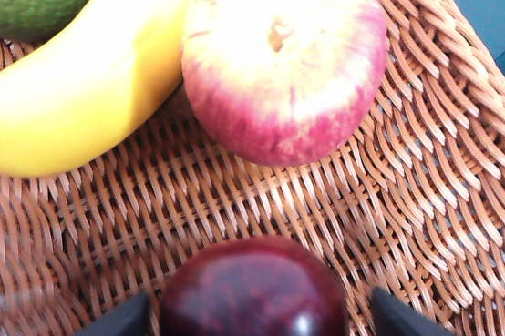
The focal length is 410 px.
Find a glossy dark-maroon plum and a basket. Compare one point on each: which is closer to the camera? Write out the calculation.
Glossy dark-maroon plum: at (253, 333), depth ≈ 10.3 cm
Basket: at (426, 209), depth ≈ 16.3 cm
Depths: 10.3 < 16.3
Closer to the camera: glossy dark-maroon plum
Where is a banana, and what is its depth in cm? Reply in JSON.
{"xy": [66, 103], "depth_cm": 12.8}
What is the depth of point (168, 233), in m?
0.172
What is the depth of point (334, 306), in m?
0.111
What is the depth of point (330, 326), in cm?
10.8
